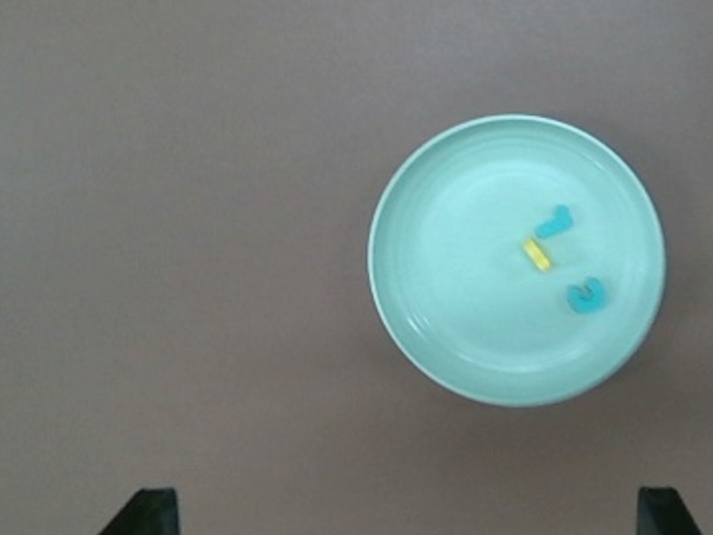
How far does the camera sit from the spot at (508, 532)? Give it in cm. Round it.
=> Approximately 57 centimeters
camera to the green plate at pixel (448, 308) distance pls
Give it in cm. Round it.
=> Approximately 55 centimeters
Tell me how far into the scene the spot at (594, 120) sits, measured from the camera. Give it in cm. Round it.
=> Approximately 50 centimeters
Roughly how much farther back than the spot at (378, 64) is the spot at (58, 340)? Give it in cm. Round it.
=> Approximately 10 centimeters
